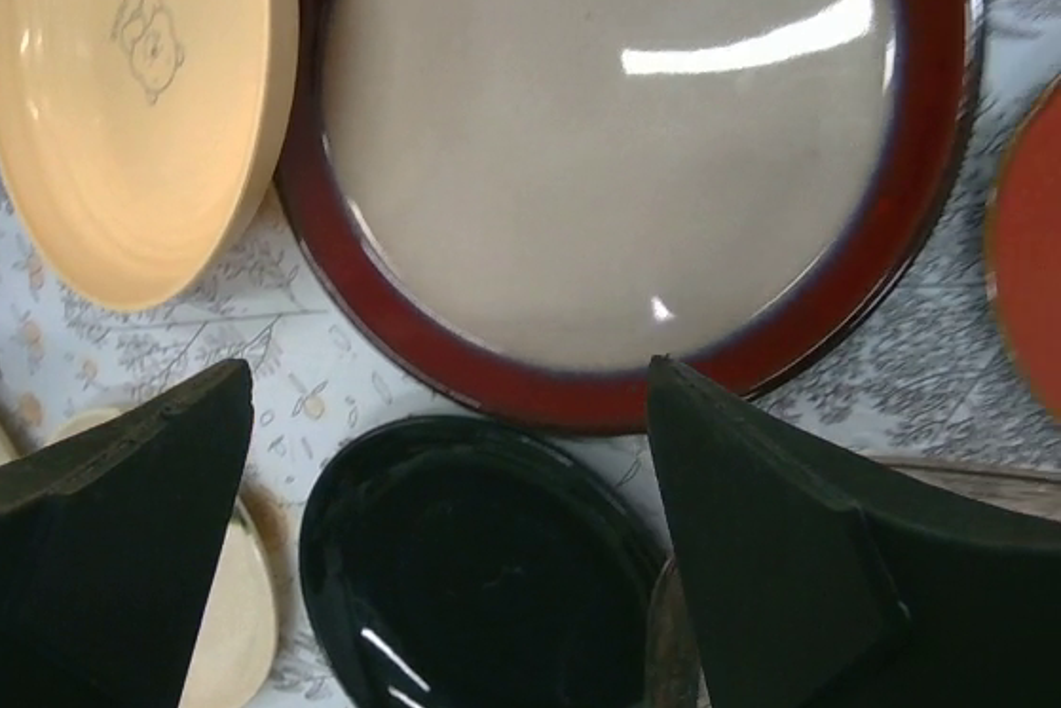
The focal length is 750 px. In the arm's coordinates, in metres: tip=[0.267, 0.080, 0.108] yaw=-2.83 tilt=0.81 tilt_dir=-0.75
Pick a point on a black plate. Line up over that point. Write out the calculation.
Black plate: at (481, 576)
Spot straight below the gripper: (592, 290)
Error right in the image ≈ -0.038 m
Error up in the image ≈ -0.109 m
Image right, in the arm's axes = (cos(yaw), sin(yaw)) = (cos(-2.83), sin(-2.83)) = (-0.952, -0.307)
Image up, in the arm's axes = (-sin(yaw), cos(yaw)) = (0.307, -0.952)
Move = error right × image right + error up × image up = -0.038 × (-0.952, -0.307) + (-0.109) × (0.307, -0.952) = (0.003, 0.115) m
Goal = tip + move = (0.267, 0.080) + (0.003, 0.115) = (0.270, 0.195) m
Length of the move = √(0.003² + 0.115²) = 0.115 m
Lined up before moving (within 0.02 m)? 0.115 ≥ 0.02, so no
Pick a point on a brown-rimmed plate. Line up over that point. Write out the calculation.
Brown-rimmed plate: at (636, 73)
Spot straight below the gripper: (592, 290)
Error right in the image ≈ 0.011 m
Error up in the image ≈ 0.065 m
Image right, in the arm's axes = (cos(yaw), sin(yaw)) = (cos(-2.83), sin(-2.83)) = (-0.952, -0.307)
Image up, in the arm's axes = (-sin(yaw), cos(yaw)) = (0.307, -0.952)
Move = error right × image right + error up × image up = 0.011 × (-0.952, -0.307) + 0.065 × (0.307, -0.952) = (0.009, -0.065) m
Goal = tip + move = (0.267, 0.080) + (0.009, -0.065) = (0.276, 0.015) m
Length of the move = √(0.009² + (-0.065)²) = 0.066 m
Lined up before moving (within 0.02 m)? 0.066 ≥ 0.02, so no
